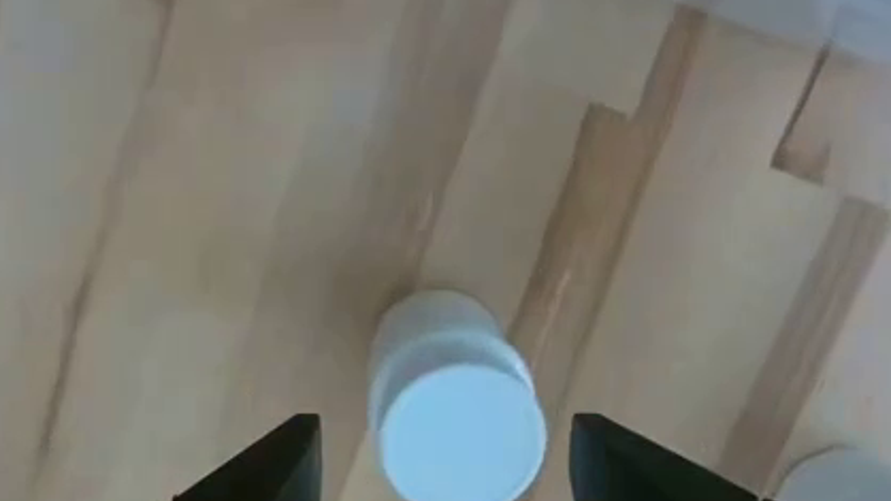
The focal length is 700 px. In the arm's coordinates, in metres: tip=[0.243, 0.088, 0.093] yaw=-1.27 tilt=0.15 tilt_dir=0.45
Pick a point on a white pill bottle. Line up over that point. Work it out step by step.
White pill bottle: pixel (457, 427)
Where the gripper would land: (452, 391)
Offset right in the image ≈ 0.002 m
Offset up in the image ≈ -0.008 m
Image right, in the arm's axes = (cos(yaw), sin(yaw)) = (cos(-1.27), sin(-1.27)) = (0.296, -0.955)
Image up, in the arm's axes = (-sin(yaw), cos(yaw)) = (0.955, 0.296)
Move = offset right × image right + offset up × image up = 0.002 × (0.296, -0.955) + (-0.008) × (0.955, 0.296) = (-0.007, -0.004) m
Goal = tip + move = (0.243, 0.088) + (-0.007, -0.004) = (0.236, 0.084) m
Length of the move = √((-0.007)² + (-0.004)²) = 0.008 m
Lined up already (within 0.02 m)? 0.008 < 0.02, so yes
